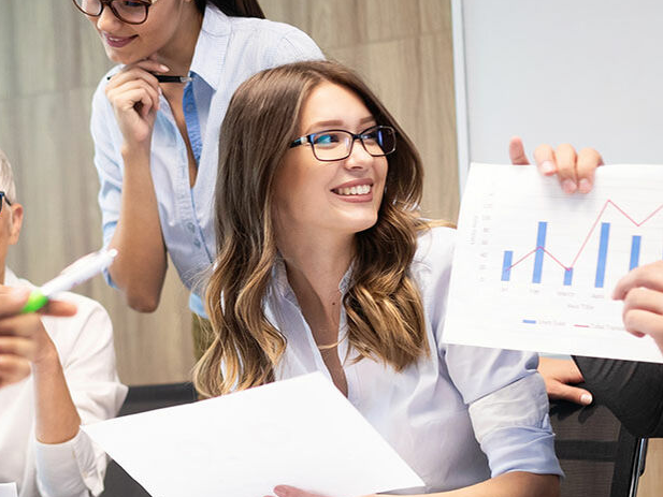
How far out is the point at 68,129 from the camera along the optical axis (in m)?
4.60

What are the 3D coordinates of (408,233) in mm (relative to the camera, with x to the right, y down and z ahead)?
(135, -27, 2247)

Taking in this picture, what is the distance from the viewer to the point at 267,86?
7.36ft

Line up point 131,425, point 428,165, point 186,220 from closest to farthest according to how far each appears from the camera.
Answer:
point 131,425
point 186,220
point 428,165

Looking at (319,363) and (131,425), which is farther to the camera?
(319,363)

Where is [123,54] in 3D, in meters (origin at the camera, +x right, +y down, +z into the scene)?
(-0.41, -0.38, 2.45)

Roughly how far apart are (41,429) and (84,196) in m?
2.31

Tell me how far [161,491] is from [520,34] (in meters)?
2.25

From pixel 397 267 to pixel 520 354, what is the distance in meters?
0.30

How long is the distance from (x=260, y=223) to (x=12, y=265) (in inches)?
112

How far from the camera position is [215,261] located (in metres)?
2.33

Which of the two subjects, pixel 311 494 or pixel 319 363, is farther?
pixel 319 363

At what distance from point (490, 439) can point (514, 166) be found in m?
0.45

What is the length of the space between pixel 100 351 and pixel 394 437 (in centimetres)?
97

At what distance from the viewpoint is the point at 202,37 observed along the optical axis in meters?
2.49

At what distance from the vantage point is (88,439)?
2.38 m

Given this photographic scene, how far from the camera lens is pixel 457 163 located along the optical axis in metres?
3.71

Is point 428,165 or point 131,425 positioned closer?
point 131,425

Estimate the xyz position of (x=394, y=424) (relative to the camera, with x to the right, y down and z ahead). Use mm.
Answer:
(102, 289, 2077)

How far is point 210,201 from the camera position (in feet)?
8.35

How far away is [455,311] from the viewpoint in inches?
67.9

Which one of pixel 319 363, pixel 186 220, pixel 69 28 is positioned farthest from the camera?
pixel 69 28

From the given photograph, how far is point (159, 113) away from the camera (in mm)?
2600
